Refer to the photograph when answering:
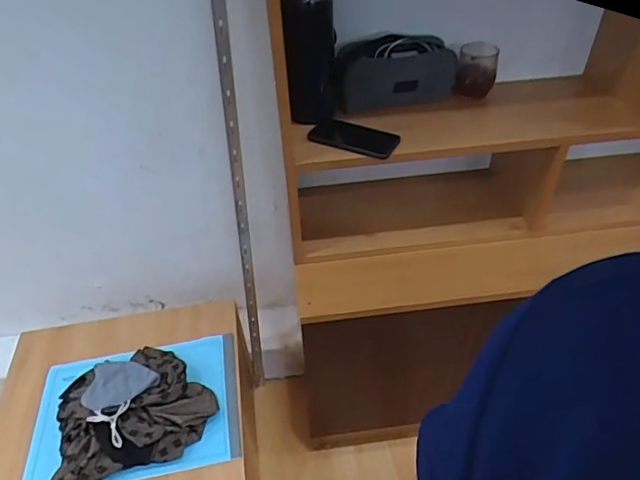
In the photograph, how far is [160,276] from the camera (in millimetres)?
1351

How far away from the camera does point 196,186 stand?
3.590ft

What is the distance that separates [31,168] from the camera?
3.668 ft

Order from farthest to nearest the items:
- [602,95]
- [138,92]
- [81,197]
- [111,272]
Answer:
[111,272]
[81,197]
[602,95]
[138,92]

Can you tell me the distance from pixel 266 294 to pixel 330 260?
0.484 meters

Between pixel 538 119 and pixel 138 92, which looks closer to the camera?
pixel 138 92

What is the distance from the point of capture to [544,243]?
3.598ft

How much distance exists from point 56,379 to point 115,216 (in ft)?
1.293

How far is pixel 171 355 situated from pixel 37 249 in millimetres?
506

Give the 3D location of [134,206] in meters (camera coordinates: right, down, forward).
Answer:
(-0.442, -0.080, 1.168)

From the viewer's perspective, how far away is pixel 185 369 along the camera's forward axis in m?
1.026

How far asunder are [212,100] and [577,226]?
844mm

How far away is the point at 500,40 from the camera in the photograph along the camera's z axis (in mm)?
1027

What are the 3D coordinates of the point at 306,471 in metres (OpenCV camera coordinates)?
(-0.034, 0.605, 1.276)

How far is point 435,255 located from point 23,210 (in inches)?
38.97

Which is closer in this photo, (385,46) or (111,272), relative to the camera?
(385,46)

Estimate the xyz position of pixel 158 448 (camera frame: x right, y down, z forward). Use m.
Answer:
(-0.302, 0.391, 0.918)

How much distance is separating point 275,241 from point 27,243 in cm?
63.9

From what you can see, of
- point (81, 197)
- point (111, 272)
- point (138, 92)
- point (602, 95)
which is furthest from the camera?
point (111, 272)

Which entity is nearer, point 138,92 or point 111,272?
point 138,92

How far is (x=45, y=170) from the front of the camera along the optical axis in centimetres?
113.0

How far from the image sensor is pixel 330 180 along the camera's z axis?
1212 millimetres

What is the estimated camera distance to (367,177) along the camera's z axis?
122.9cm
